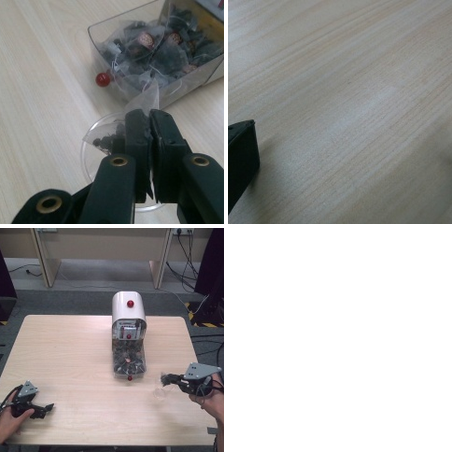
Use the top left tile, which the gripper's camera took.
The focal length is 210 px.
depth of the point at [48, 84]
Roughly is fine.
It's roughly 11 inches from the lens.
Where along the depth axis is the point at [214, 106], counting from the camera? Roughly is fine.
It's roughly 12 inches from the lens.
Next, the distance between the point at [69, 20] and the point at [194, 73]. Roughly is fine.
Around 9 inches, point to point.
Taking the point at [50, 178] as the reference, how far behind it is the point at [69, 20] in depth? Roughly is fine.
Around 6 inches deeper.
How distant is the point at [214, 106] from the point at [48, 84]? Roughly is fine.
~9 inches
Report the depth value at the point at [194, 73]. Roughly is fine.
Its depth is about 9 inches.
